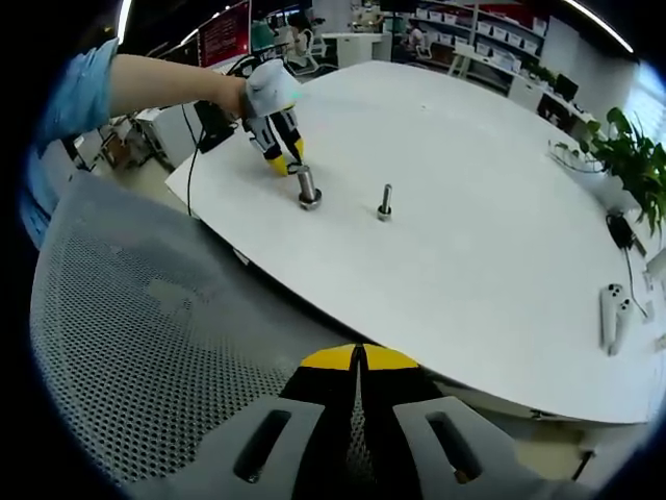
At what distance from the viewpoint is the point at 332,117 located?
487mm

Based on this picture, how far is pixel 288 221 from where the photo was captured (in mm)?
318

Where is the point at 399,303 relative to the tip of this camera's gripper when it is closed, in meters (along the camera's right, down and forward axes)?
(0.048, 0.009, 0.119)

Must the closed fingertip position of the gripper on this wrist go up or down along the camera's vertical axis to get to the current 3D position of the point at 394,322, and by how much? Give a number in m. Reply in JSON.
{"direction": "down", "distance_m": 0.028}

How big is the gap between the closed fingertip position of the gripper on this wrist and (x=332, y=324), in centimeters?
13.6

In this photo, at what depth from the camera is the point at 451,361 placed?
20.5 cm

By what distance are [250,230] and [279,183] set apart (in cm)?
10.4

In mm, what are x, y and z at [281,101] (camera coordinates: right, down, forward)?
(-86, -189, 228)

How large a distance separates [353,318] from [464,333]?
13.5cm

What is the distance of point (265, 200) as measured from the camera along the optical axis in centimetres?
34.5

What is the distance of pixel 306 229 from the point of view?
12.15 inches

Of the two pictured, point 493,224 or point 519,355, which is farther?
point 493,224

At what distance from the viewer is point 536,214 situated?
308 mm

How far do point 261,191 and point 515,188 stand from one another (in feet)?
1.625

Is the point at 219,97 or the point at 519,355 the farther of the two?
the point at 219,97

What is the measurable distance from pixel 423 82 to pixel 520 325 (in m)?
0.892

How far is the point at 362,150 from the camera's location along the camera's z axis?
0.400 metres

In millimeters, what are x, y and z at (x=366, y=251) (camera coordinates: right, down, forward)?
(24, 4, 285)

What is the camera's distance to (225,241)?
1.034 ft

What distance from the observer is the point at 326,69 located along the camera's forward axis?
2871 millimetres

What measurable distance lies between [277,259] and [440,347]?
0.764 ft

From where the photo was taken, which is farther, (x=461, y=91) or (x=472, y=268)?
(x=461, y=91)

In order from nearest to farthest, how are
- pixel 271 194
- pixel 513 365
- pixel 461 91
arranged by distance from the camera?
pixel 513 365, pixel 271 194, pixel 461 91

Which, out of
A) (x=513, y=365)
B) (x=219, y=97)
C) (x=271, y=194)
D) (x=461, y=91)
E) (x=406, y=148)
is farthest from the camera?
(x=461, y=91)

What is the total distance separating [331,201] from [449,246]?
0.186m

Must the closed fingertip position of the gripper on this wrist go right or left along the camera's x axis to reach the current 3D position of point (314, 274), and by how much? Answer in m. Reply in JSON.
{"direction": "left", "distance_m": 0.053}

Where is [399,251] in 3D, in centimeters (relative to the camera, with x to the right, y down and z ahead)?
(6.6, 0.4, 28.2)
